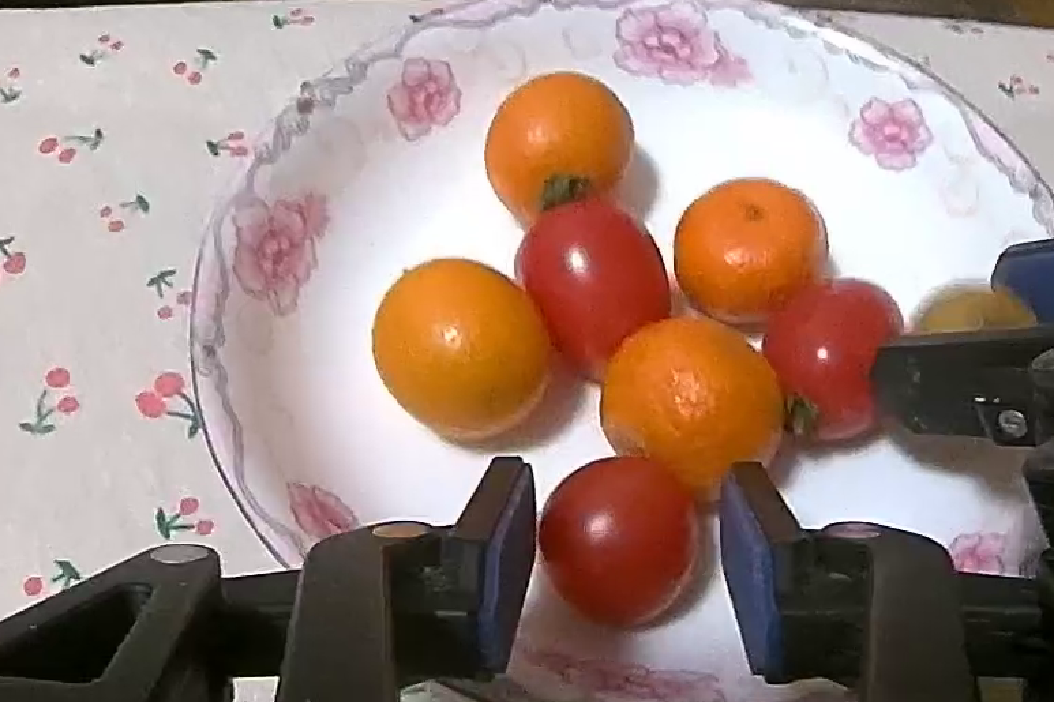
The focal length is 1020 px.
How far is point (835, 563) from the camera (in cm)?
11.1
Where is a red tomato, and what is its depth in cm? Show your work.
Location: (618, 540)
Opposite edges: (620, 455), (620, 629)
Size in the image = 629 - 455 = 174 px
Physical size: about 3.0 cm
Distance = focal length * physical size / size in the image = 1020 * 3.0 / 174 = 17.6 cm
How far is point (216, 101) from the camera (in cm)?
26.2
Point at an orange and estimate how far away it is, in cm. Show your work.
Location: (689, 400)
Opposite edges: (613, 356), (777, 447)
Size in the image = sqrt((777 - 613)^2 + (447 - 356)^2) = 188 px
Physical size: about 3.4 cm
Distance = focal length * physical size / size in the image = 1020 * 3.4 / 188 = 18.4 cm
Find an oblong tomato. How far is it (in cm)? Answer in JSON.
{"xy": [593, 281], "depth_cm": 19.8}
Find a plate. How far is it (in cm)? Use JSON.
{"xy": [257, 315], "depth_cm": 19.1}
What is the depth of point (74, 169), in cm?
24.3
